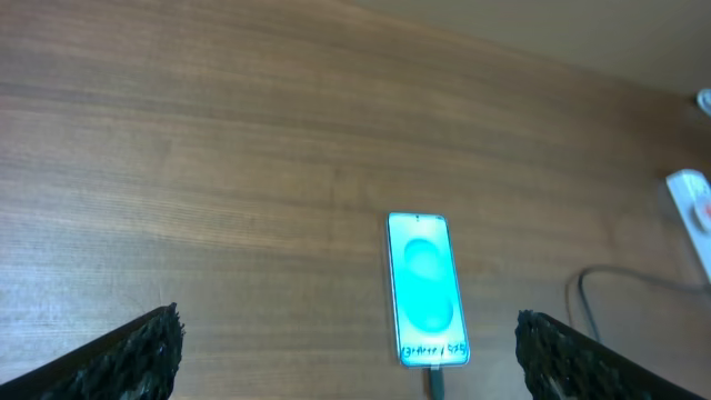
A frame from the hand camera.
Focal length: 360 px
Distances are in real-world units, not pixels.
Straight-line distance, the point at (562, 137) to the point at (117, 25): 60 cm.
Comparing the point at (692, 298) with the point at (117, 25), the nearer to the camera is the point at (117, 25).
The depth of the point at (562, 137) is 53 cm.
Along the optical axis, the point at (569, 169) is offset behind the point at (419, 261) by 14 cm.
